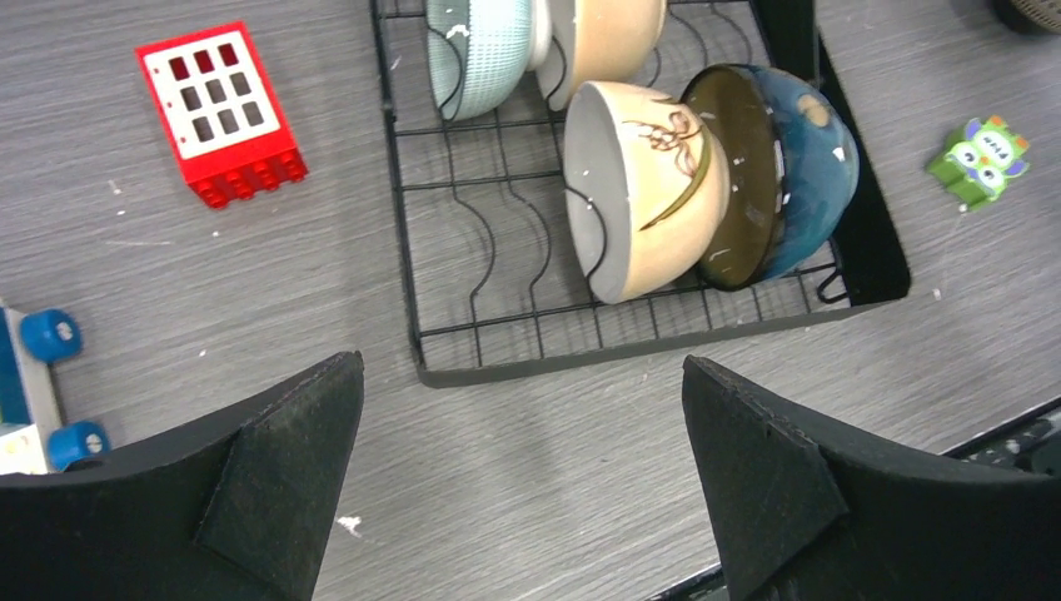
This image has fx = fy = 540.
How much is the width of the owl block? About 68 mm
Looking at this photo, is the owl block or the tan bowl located at <646, 169> farther from where the picture was taken? The owl block
